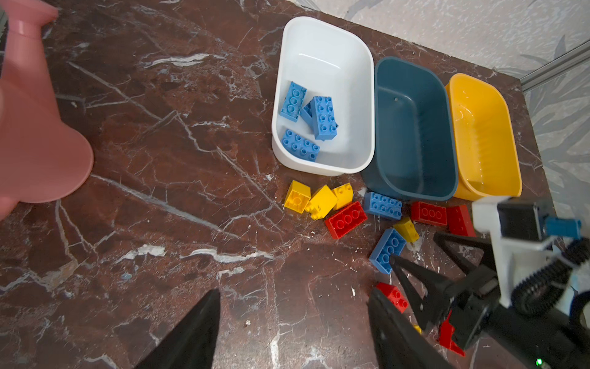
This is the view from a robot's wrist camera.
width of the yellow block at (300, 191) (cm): 4
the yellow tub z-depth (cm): 47
